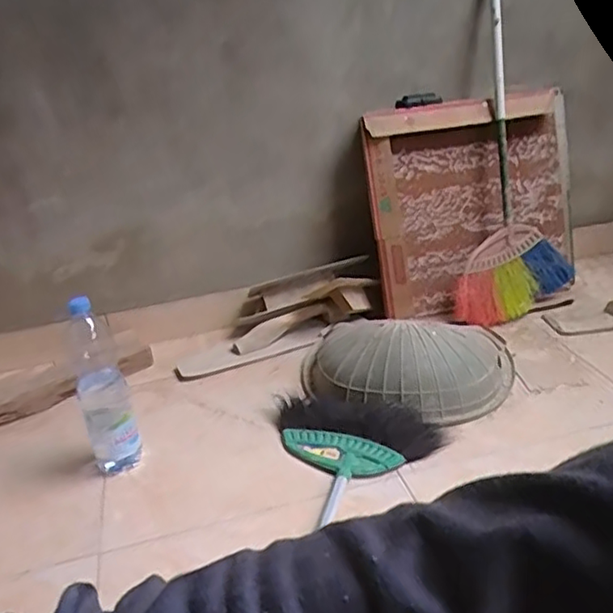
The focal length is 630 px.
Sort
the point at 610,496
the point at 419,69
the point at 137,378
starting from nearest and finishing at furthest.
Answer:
the point at 610,496 → the point at 137,378 → the point at 419,69

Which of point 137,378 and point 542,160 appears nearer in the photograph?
point 137,378

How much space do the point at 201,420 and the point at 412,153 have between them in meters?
0.84

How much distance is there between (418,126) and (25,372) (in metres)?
1.10

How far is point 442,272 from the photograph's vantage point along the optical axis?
1.59m

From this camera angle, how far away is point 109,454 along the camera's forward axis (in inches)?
43.81

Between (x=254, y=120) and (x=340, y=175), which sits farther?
(x=340, y=175)

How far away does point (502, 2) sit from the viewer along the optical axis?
1678 millimetres

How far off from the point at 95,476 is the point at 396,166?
0.98 meters

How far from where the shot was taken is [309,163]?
5.289ft

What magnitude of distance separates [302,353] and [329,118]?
1.876 ft

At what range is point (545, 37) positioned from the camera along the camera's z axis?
1.67 metres

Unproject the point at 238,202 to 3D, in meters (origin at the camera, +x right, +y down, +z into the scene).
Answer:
(-0.172, -0.265, 1.604)

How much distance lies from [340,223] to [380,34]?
0.51 metres

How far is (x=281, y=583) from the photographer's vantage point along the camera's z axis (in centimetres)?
18.0

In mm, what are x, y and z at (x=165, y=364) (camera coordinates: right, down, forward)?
(-330, 135, 1470)

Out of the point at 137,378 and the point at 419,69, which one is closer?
the point at 137,378

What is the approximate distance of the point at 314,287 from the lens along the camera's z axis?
1554 mm

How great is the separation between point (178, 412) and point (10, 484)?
32.9 centimetres

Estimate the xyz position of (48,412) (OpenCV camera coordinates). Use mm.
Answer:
(-545, 223, 1328)

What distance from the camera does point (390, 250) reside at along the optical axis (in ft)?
5.04

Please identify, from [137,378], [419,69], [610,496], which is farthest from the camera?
[419,69]

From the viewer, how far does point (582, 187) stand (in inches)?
69.95
